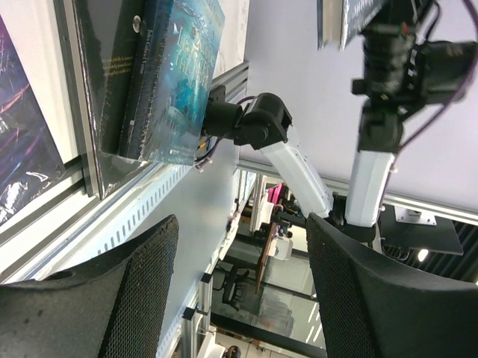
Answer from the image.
The dark cover located at [32, 167] lies ahead of the gripper tips, along the gripper axis, by 2.1 in.
Measured left/right from the fingertips, the dark cover located at [32, 167] sits 5.6 in left.
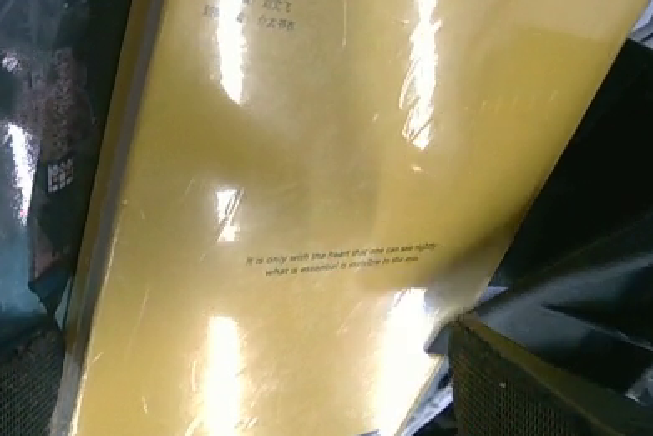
The yellow book lies ahead of the gripper tips, along the gripper axis, by 1.5 in.
Measured left/right from the fingertips, the yellow book sits 1.0 in right.
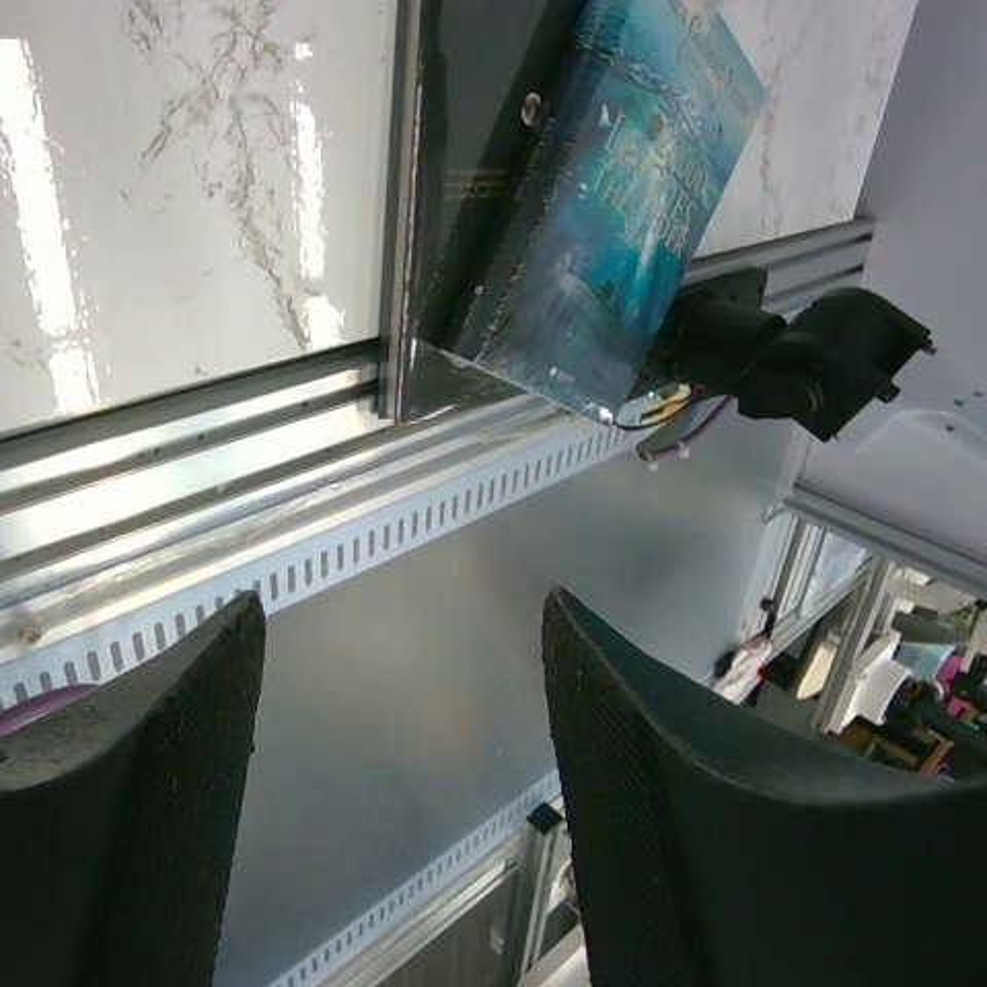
The fantasy book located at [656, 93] lies ahead of the gripper tips, along the gripper axis, by 13.1 in.
Measured left/right from the fingertips, the fantasy book sits 5.0 in right.
